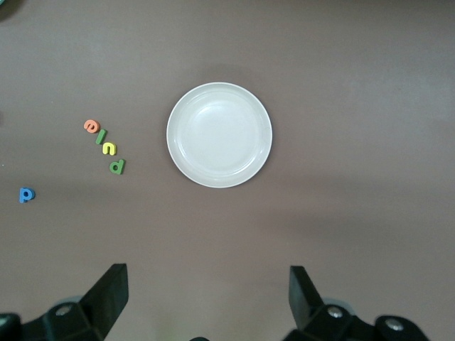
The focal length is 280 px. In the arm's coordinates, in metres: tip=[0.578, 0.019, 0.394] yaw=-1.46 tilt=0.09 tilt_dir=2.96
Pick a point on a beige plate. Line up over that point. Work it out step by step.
Beige plate: at (219, 135)
Going straight down, the gripper lands at: (226, 162)
Error right in the picture: about -0.014 m
Error up in the picture: about 0.054 m
Picture right, in the arm's axes = (cos(yaw), sin(yaw)) = (cos(-1.46), sin(-1.46)) = (0.111, -0.994)
Picture up, in the arm's axes = (-sin(yaw), cos(yaw)) = (0.994, 0.111)
Move = error right * picture right + error up * picture up = -0.014 * (0.111, -0.994) + 0.054 * (0.994, 0.111) = (0.052, 0.020) m
Target = tip + move = (0.578, 0.019) + (0.052, 0.020) = (0.630, 0.039) m
Length of the move = sqrt(0.052^2 + 0.020^2) = 0.056 m
Already lined up (within 0.02 m)? 0.056 >= 0.02, so no
